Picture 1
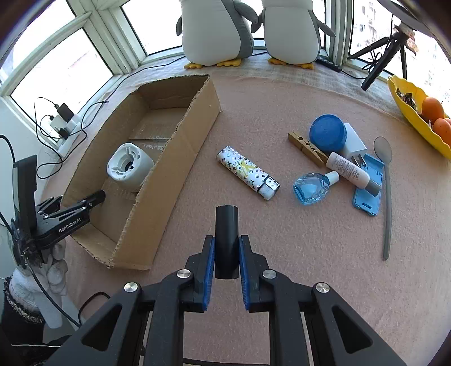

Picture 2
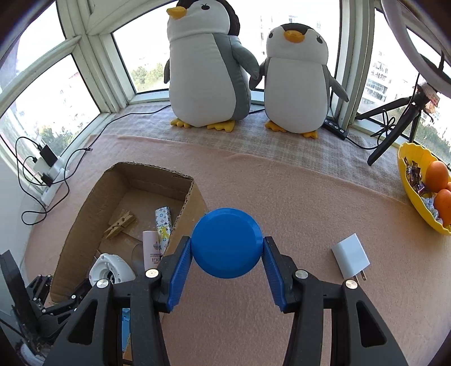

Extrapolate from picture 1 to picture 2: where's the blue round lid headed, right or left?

left

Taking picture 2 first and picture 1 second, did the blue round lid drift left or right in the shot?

right

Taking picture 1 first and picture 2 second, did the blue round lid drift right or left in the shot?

left

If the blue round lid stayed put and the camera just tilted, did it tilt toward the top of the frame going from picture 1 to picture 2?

yes

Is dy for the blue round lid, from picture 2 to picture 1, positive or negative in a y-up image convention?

positive

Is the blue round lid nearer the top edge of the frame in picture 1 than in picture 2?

yes

